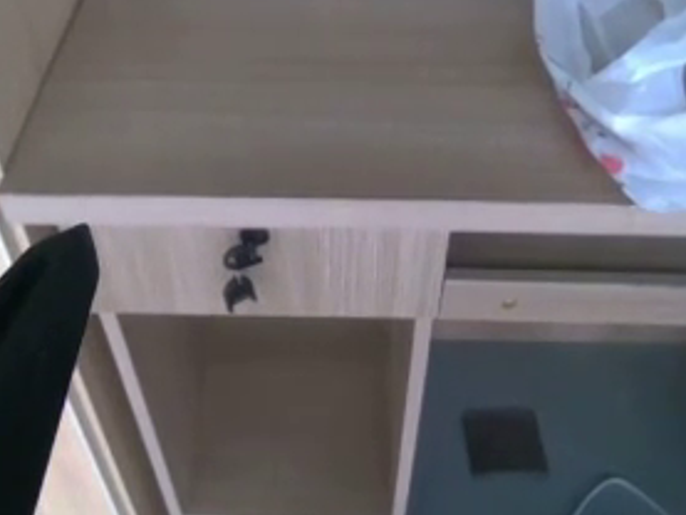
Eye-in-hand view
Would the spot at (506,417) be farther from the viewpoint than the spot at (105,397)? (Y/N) Y
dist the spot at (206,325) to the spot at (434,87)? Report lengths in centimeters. 53 cm
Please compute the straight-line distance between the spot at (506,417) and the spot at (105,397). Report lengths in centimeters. 61 cm
